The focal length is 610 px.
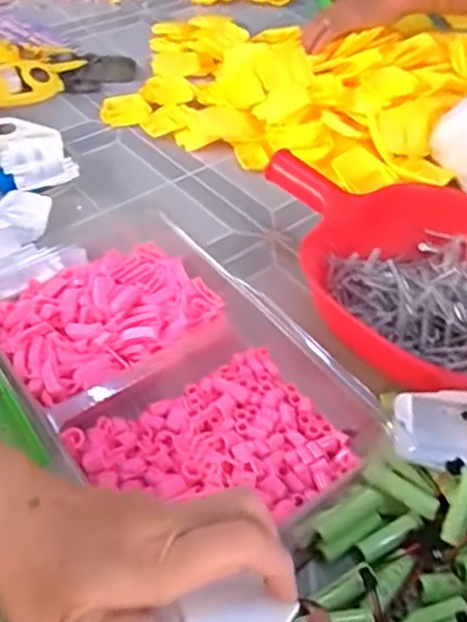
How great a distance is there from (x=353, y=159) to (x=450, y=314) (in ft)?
0.828

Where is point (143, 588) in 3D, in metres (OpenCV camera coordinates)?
(-0.040, 0.121, 0.271)

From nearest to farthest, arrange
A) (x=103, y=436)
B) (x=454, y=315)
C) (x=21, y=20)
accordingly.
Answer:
(x=103, y=436), (x=454, y=315), (x=21, y=20)

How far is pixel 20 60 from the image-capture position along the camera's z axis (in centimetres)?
78.9

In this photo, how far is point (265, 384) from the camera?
0.503 metres

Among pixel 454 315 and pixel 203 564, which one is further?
pixel 454 315

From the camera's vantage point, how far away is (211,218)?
65.8 cm

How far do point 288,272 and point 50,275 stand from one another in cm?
23.1

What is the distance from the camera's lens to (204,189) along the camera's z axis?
69.7cm

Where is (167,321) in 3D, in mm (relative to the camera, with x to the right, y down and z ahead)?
(-56, 8, 505)

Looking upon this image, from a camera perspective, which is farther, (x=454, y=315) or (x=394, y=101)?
(x=394, y=101)

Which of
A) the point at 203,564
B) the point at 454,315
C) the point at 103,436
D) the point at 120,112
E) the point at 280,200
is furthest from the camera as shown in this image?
the point at 120,112

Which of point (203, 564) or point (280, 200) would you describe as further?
point (280, 200)

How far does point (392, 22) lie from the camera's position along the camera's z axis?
841mm

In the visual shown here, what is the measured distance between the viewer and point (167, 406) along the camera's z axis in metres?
0.470

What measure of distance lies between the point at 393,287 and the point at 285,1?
756mm

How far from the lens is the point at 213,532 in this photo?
287 mm

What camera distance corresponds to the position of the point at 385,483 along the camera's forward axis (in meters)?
0.442

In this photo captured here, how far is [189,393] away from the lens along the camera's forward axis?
48.9 cm

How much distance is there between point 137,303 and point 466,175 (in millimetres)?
399

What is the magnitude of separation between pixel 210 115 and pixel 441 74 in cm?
31.1

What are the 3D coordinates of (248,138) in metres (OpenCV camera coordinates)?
(0.016, -0.210, 0.739)

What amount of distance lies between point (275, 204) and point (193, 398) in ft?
0.938
